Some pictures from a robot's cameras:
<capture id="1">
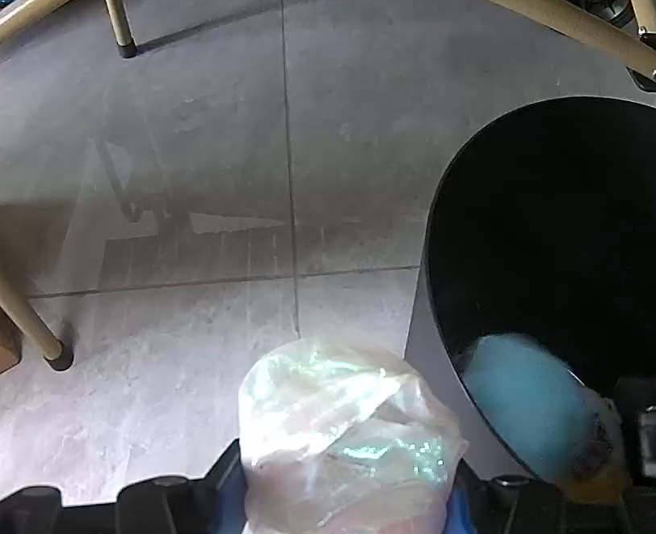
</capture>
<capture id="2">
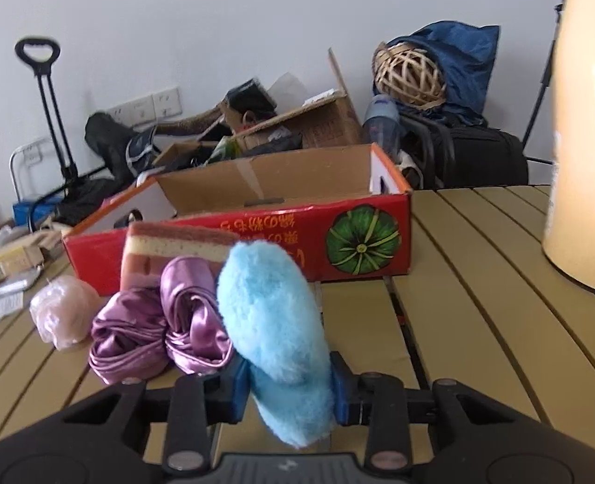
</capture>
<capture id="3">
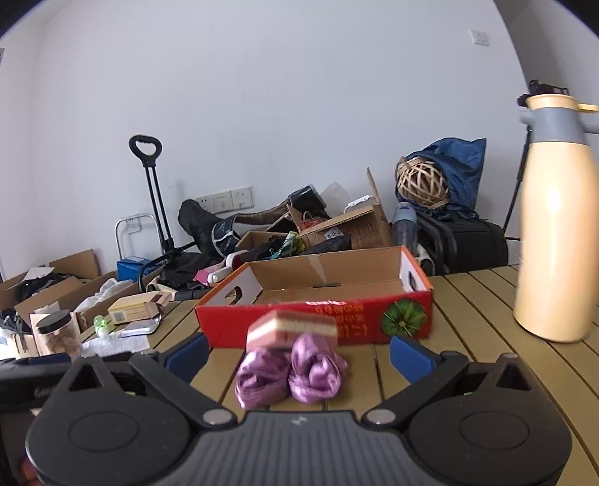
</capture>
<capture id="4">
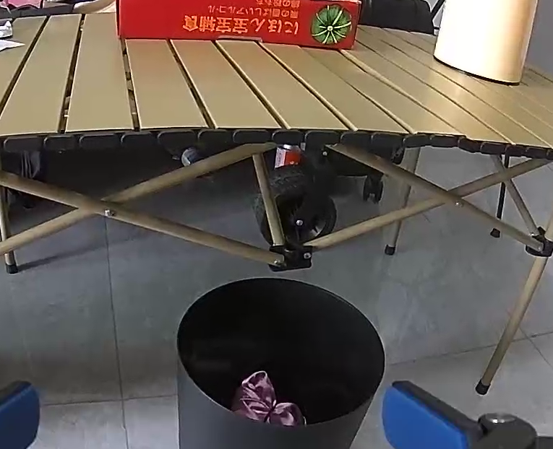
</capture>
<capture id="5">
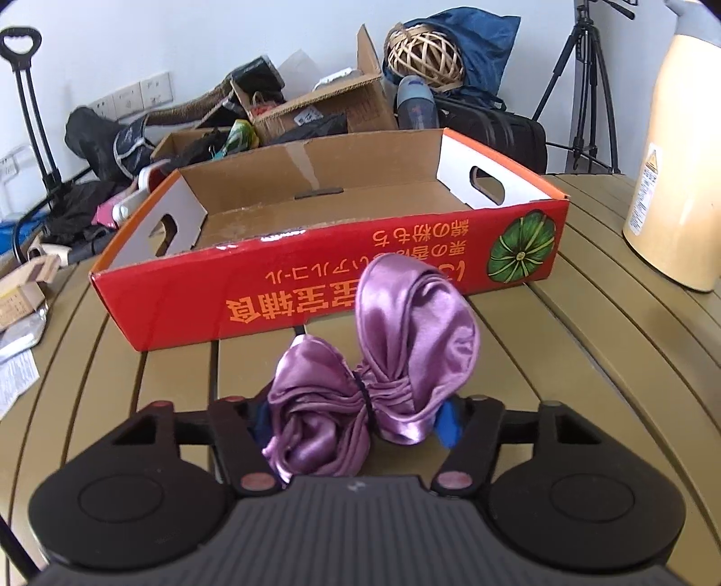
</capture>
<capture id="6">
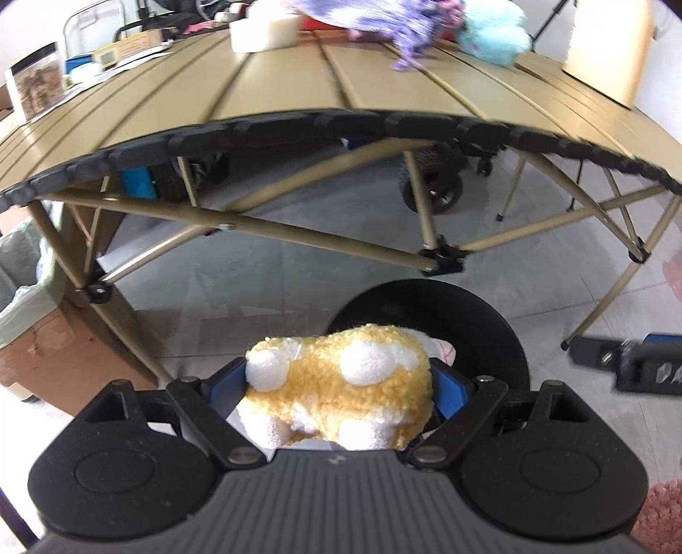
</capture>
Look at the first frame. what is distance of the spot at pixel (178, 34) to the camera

752 mm.

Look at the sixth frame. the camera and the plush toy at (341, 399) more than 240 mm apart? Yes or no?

No.

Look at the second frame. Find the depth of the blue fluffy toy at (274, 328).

Close to 106 mm.

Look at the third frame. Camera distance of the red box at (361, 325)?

Roughly 348 mm.

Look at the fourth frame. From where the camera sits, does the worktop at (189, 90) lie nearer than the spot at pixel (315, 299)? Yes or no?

Yes.

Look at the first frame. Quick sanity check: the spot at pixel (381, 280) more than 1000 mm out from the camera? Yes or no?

No.

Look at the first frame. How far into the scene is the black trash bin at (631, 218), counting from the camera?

346 mm from the camera.

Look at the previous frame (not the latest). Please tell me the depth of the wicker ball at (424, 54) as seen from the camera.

The depth is 659 mm.

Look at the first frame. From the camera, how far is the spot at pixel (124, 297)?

That's 547 mm.

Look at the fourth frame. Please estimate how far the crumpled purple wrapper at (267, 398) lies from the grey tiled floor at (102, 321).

Best guess: 389 mm.

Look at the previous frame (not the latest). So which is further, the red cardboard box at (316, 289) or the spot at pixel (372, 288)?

The more distant is the red cardboard box at (316, 289).

